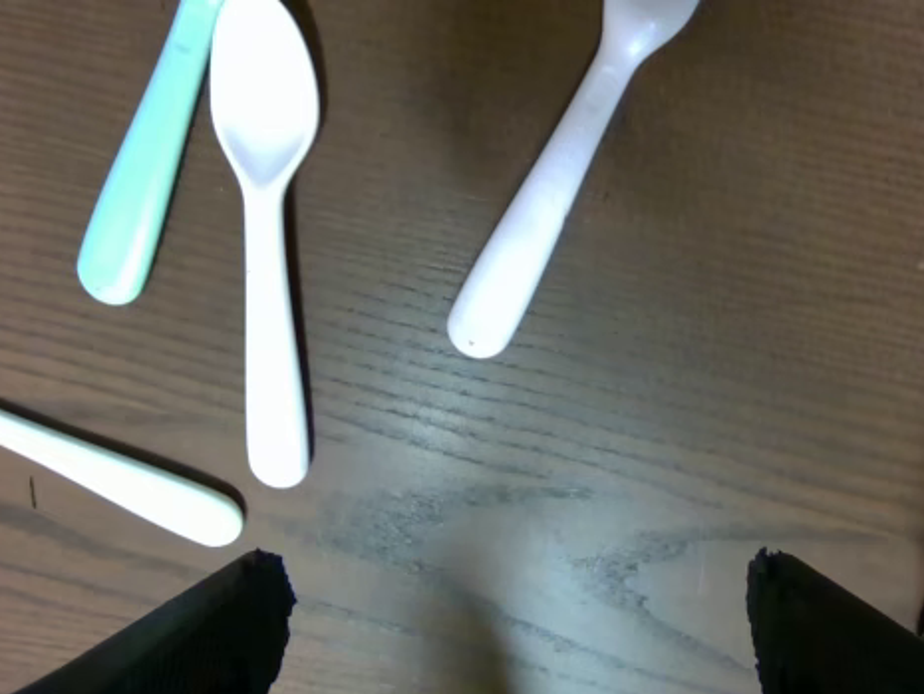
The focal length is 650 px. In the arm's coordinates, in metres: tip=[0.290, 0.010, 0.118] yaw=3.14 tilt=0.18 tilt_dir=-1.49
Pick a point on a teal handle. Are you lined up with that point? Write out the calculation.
Teal handle: at (124, 229)
Spot straight below the gripper: (516, 351)
Gap right in the image ≈ -0.126 m
Gap up in the image ≈ 0.041 m
Image right, in the arm's axes = (cos(yaw), sin(yaw)) = (cos(3.14), sin(3.14)) = (-1.000, 0.002)
Image up, in the arm's axes = (-sin(yaw), cos(yaw)) = (-0.002, -1.000)
Move = gap right · image right + gap up · image up = -0.126 · (-1.000, 0.002) + 0.041 · (-0.002, -1.000) = (0.126, -0.041) m
Goal = tip + move = (0.290, 0.010) + (0.126, -0.041) = (0.416, -0.031) m
Distance to move = √(0.126² + (-0.041)²) = 0.133 m
Lined up (within 0.02 m)? 0.133 ≥ 0.02, so no
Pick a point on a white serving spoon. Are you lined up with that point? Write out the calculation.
White serving spoon: at (495, 275)
Spot straight below the gripper: (516, 351)
Gap right in the image ≈ -0.007 m
Gap up in the image ≈ 0.027 m
Image right, in the arm's axes = (cos(yaw), sin(yaw)) = (cos(3.14), sin(3.14)) = (-1.000, 0.002)
Image up, in the arm's axes = (-sin(yaw), cos(yaw)) = (-0.002, -1.000)
Move = gap right · image right + gap up · image up = -0.007 · (-1.000, 0.002) + 0.027 · (-0.002, -1.000) = (0.007, -0.027) m
Goal = tip + move = (0.290, 0.010) + (0.007, -0.027) = (0.297, -0.017) m
Distance to move = √(0.007² + (-0.027)²) = 0.028 m
Lined up (within 0.02 m)? 0.028 ≥ 0.02, so no
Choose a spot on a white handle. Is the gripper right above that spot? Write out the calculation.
White handle: at (275, 378)
Spot straight below the gripper: (516, 351)
Gap right in the image ≈ -0.082 m
Gap up in the image ≈ -0.009 m
Image right, in the arm's axes = (cos(yaw), sin(yaw)) = (cos(3.14), sin(3.14)) = (-1.000, 0.002)
Image up, in the arm's axes = (-sin(yaw), cos(yaw)) = (-0.002, -1.000)
Move = gap right · image right + gap up · image up = -0.082 · (-1.000, 0.002) + (-0.009) · (-0.002, -1.000) = (0.082, 0.009) m
Goal = tip + move = (0.290, 0.010) + (0.082, 0.009) = (0.372, 0.019) m
Distance to move = √(0.082² + 0.009²) = 0.082 m
Lined up (within 0.02 m)? 0.082 ≥ 0.02, so no
